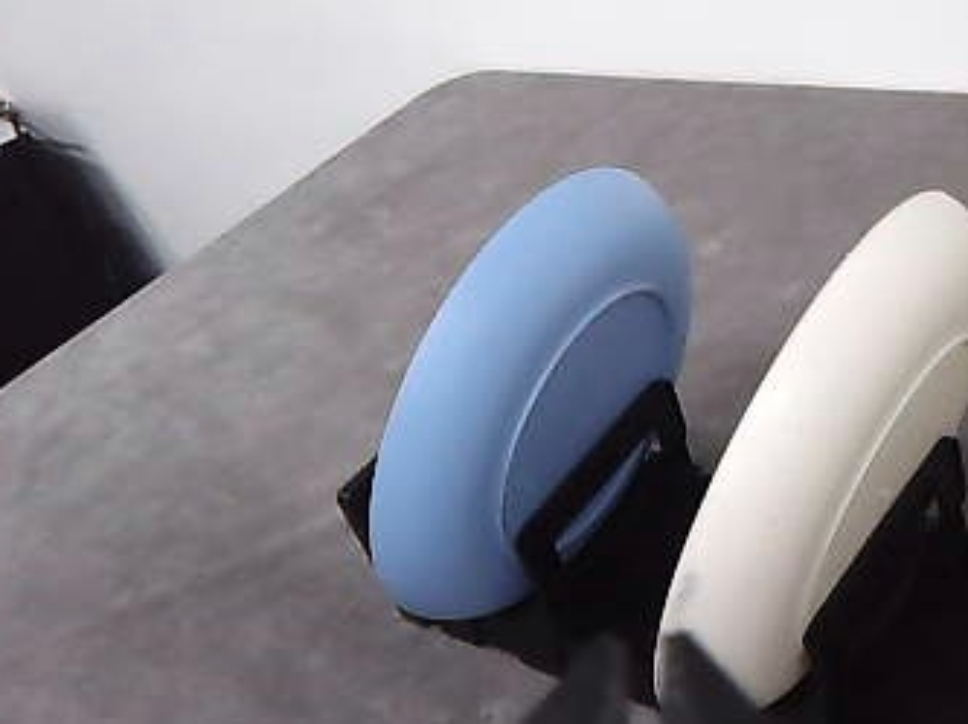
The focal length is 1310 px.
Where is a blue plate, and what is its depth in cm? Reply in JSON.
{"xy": [562, 324], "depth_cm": 47.7}
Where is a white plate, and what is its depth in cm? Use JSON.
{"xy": [870, 382], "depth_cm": 37.3}
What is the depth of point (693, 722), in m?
0.105
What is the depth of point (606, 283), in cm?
49.4
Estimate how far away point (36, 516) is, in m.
0.773
